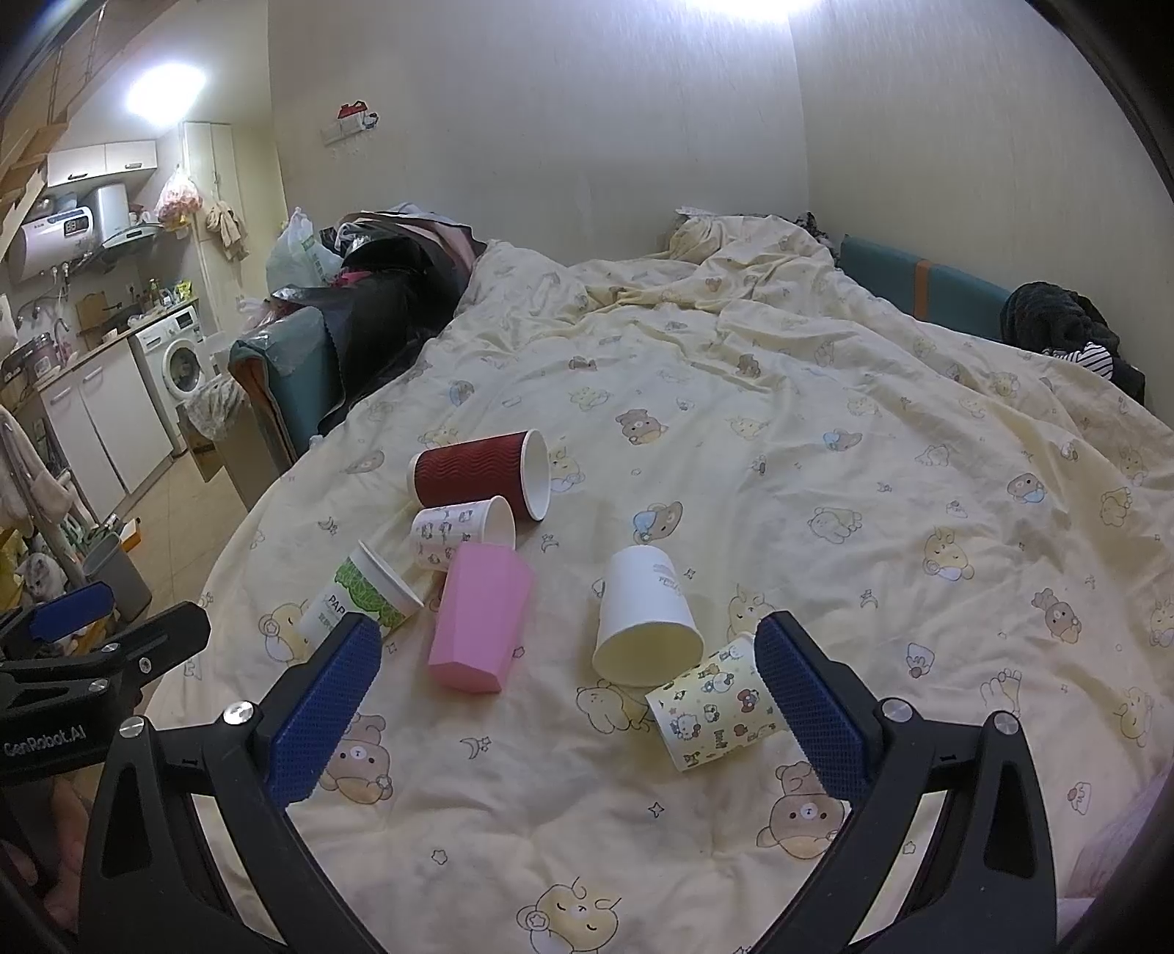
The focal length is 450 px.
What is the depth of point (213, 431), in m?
0.69
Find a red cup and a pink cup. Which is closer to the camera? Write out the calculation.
Red cup: pixel (511, 465), depth ≈ 39.3 cm
Pink cup: pixel (486, 588), depth ≈ 30.3 cm
Depths: 30.3 < 39.3
Answer: pink cup
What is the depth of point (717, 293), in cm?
105.6
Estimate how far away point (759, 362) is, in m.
0.68
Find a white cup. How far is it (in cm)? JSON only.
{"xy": [365, 584], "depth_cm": 29.6}
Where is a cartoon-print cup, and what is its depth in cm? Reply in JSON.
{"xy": [715, 710], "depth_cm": 21.2}
